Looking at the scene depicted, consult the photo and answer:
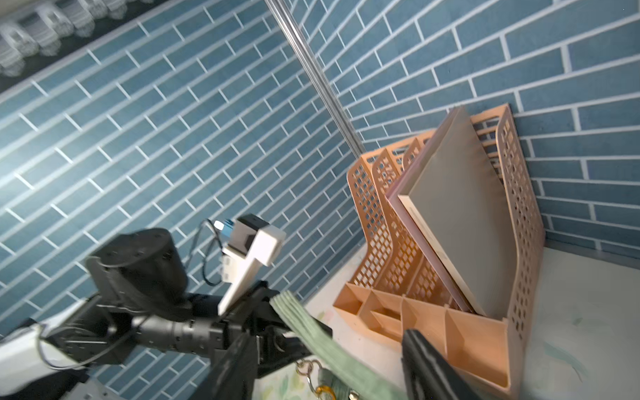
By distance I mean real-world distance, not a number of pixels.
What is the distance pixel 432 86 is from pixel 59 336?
65.6 cm

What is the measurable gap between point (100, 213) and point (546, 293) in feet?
3.149

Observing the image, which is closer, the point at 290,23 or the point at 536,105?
the point at 536,105

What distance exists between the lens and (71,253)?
0.569m

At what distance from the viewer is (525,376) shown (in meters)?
0.337

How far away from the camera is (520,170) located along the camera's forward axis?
411 mm

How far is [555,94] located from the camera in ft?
1.094

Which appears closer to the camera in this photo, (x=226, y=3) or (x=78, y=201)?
(x=78, y=201)

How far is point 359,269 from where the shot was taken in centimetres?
60.5

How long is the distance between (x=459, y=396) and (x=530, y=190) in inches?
20.39

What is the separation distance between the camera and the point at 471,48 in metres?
0.379

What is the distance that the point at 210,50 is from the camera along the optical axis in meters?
0.641

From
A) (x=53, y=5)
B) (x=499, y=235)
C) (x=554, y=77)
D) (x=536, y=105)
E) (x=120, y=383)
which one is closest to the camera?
(x=554, y=77)

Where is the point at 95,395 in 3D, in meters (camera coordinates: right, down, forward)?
(-0.349, 0.284, 0.361)

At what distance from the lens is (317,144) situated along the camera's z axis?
2.622 ft

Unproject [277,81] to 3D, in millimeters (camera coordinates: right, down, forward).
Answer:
(-130, -334, 720)

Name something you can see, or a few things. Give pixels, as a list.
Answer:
- gold clasp (325,392)

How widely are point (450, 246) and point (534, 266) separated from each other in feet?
0.776
